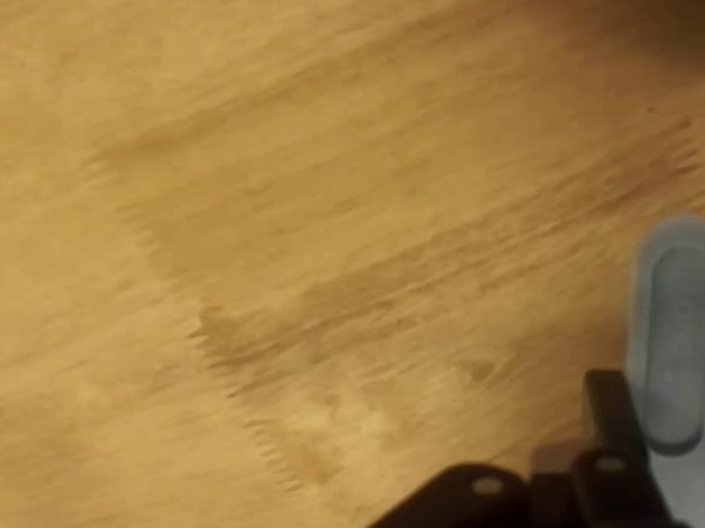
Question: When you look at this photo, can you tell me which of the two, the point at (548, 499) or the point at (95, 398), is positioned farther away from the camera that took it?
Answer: point at (95, 398)

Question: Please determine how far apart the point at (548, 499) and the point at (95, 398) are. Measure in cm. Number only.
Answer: 15.4

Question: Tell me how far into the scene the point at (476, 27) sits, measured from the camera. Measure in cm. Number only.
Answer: 18.8

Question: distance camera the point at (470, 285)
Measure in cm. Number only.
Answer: 20.9

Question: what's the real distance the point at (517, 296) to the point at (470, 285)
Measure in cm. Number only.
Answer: 1.2

